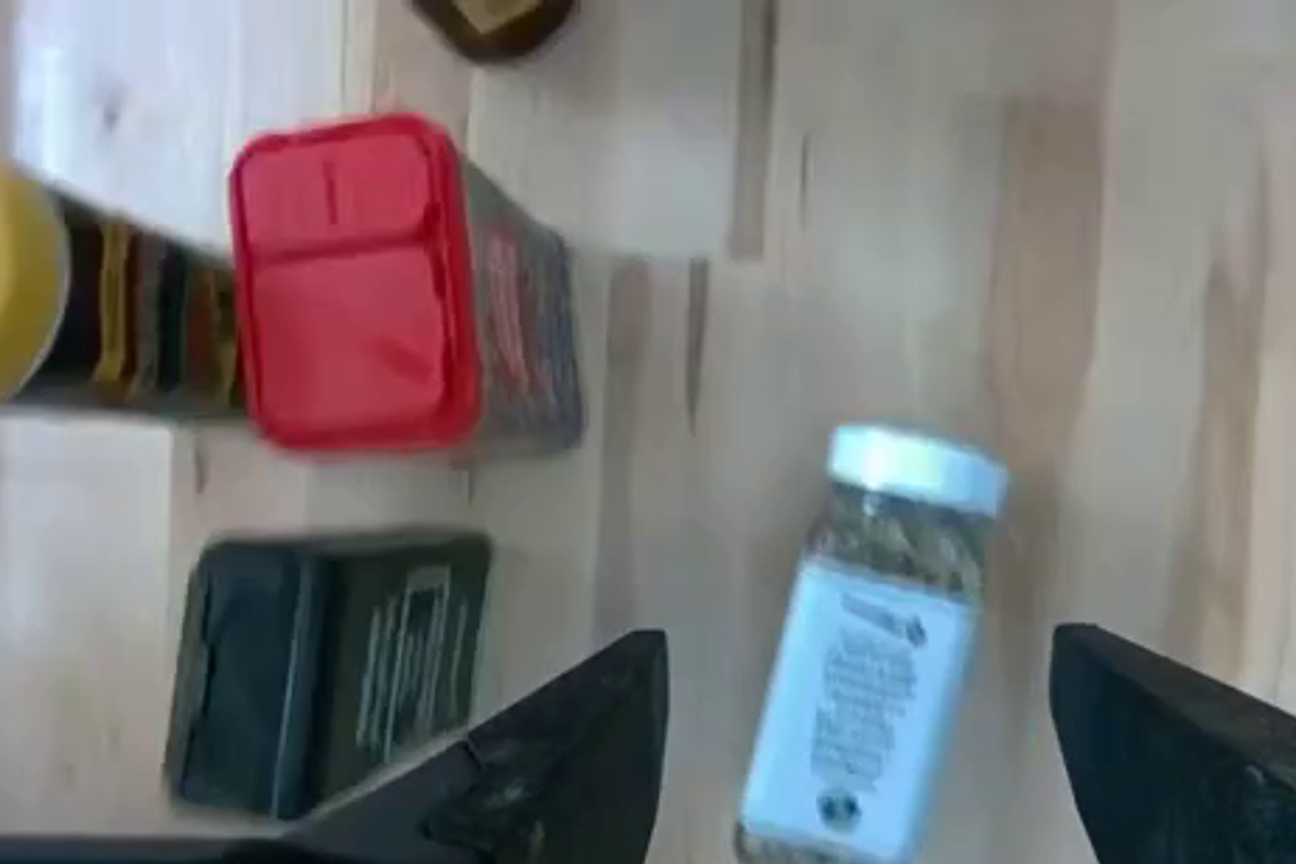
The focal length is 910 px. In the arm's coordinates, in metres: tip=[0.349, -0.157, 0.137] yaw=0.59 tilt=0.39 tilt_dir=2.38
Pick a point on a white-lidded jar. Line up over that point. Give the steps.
White-lidded jar: pixel (882, 615)
Going straight down, the gripper lands at: (850, 611)
Gap right in the picture ≈ 0.007 m
Gap up in the picture ≈ -0.001 m
Picture right, in the arm's axes = (cos(yaw), sin(yaw)) = (cos(0.59), sin(0.59)) = (0.831, 0.556)
Picture up, in the arm's axes = (-sin(yaw), cos(yaw)) = (-0.556, 0.831)
Move = gap right × picture right + gap up × picture up = 0.007 × (0.831, 0.556) + (-0.001) × (-0.556, 0.831) = (0.006, 0.003) m
Goal = tip + move = (0.349, -0.157) + (0.006, 0.003) = (0.355, -0.154) m
Distance to move = √(0.006² + 0.003²) = 0.007 m
Lined up to begin with (within 0.02 m)? 0.007 < 0.02, so yes
